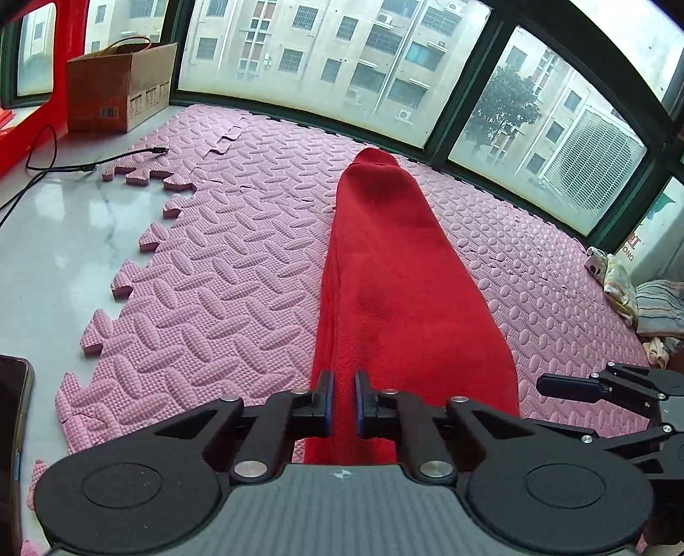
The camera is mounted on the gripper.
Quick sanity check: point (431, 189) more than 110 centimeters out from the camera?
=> No
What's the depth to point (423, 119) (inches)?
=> 22.9
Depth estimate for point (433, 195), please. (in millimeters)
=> 500
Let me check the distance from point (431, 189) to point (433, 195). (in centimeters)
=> 2.3
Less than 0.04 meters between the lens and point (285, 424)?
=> No
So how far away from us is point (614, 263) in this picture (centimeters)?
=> 55.7
